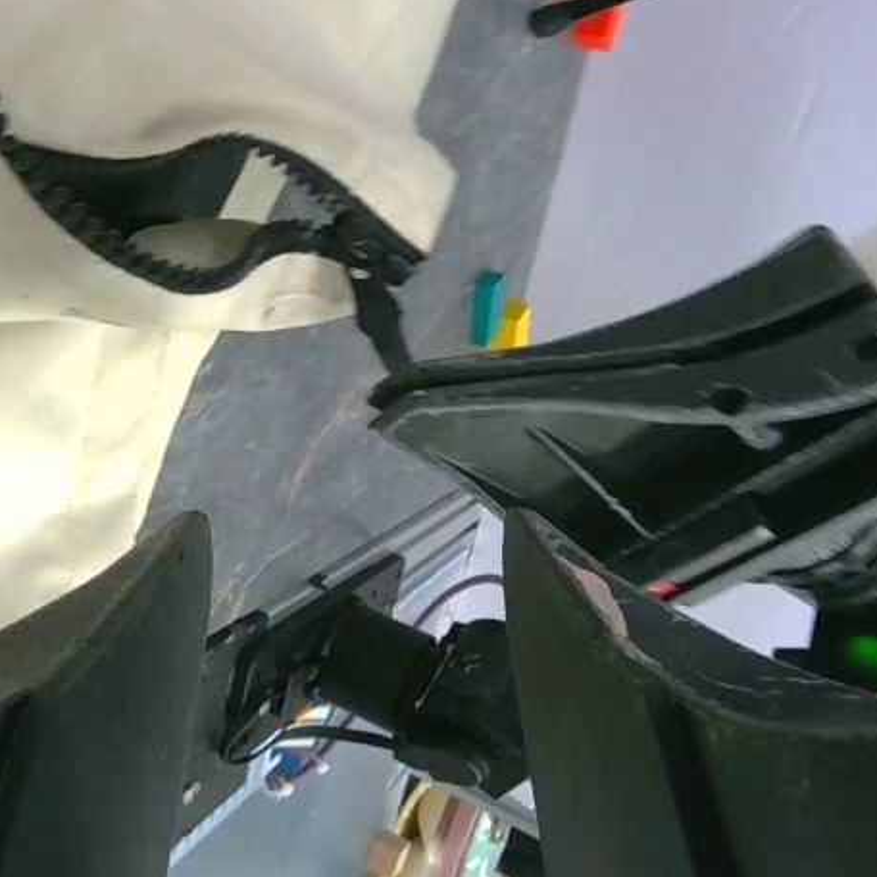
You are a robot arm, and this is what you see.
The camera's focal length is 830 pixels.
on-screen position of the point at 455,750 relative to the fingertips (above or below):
below
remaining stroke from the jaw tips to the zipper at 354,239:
2.8 in
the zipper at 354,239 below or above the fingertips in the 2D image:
above
